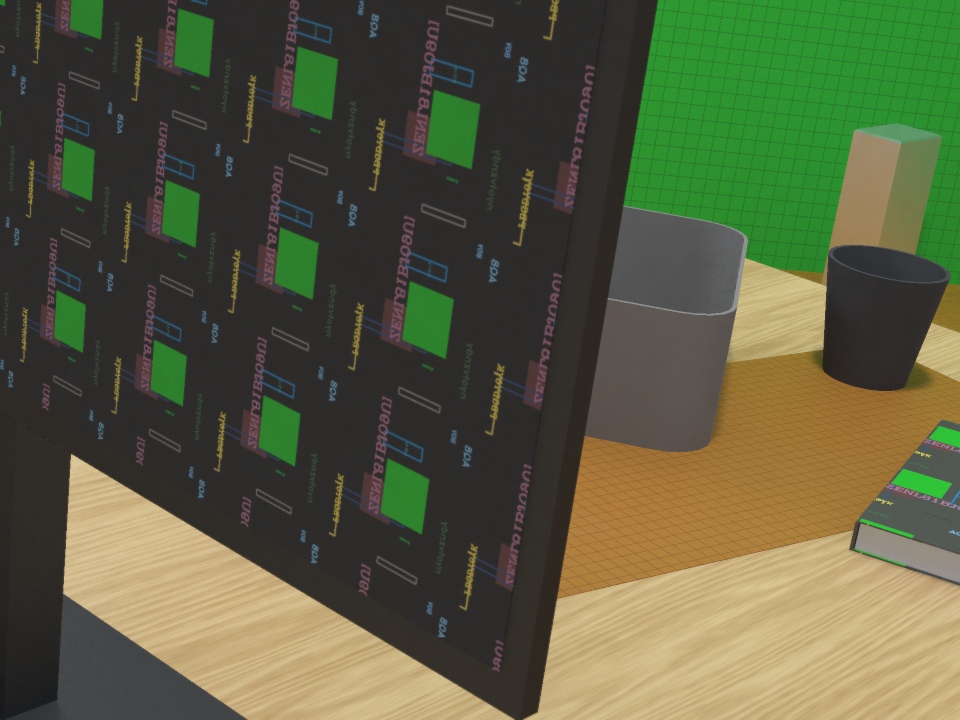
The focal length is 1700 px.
<question>I want to know how far the cup @ (878,314) is from point (917,464). Report lengths in centimetres. Leave out the unit.</question>
<answer>17.4</answer>
<question>Quick one: depth of the cup @ (878,314) (centimetres)? Leave out the unit.</question>
<answer>117.5</answer>
<question>Which is the far one, point (212,519) or point (6,573)?</question>
<answer>point (6,573)</answer>
<question>How far is it from point (6,573) over to point (422,425) (centimetres)? Leave out the unit.</question>
<answer>25.0</answer>
<question>Point (91,479) is how far from point (821,300) (centimetres)? Leave out the unit.</question>
<answer>70.3</answer>
<question>How far is point (91,479) from where the picture was taken (centimetres)? Leave out the unit.</question>
<answer>90.0</answer>
